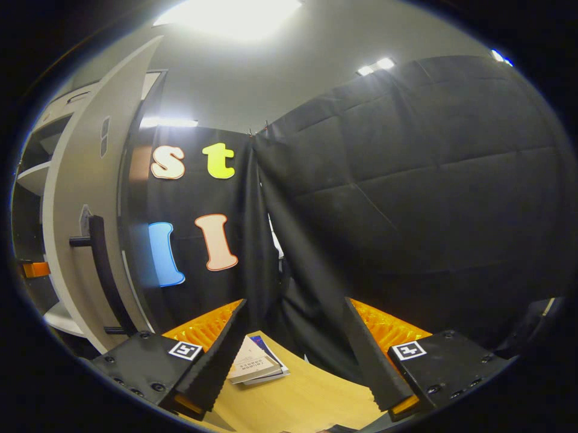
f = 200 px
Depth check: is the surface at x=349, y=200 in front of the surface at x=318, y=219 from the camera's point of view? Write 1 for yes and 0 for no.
1
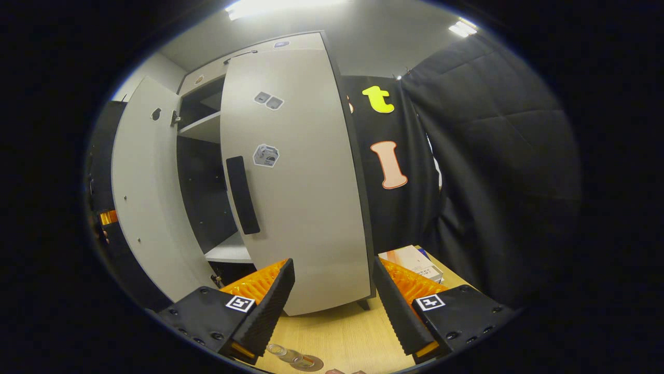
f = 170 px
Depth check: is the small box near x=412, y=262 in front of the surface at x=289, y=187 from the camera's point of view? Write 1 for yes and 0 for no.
0
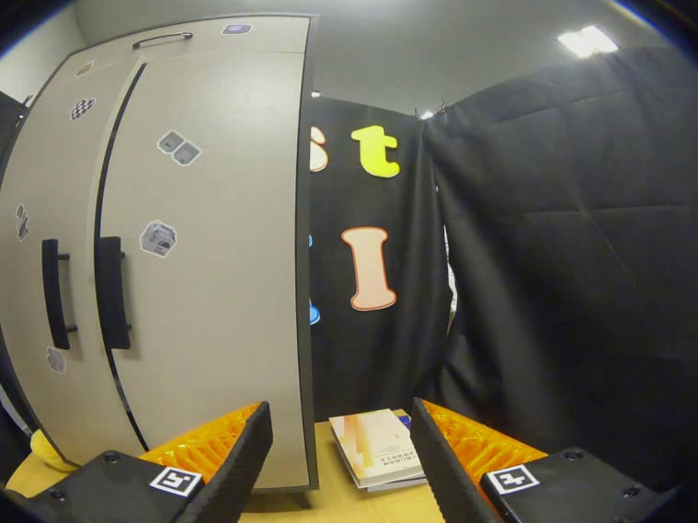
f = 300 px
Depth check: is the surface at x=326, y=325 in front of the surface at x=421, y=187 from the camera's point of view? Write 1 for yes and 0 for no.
1
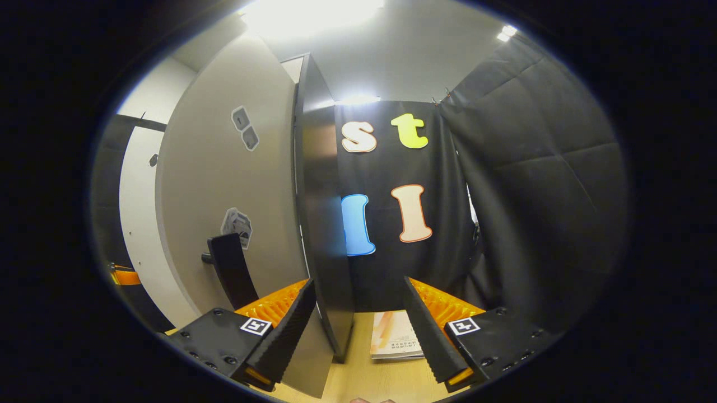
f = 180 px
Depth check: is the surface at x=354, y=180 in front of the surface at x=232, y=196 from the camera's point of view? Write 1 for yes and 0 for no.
0
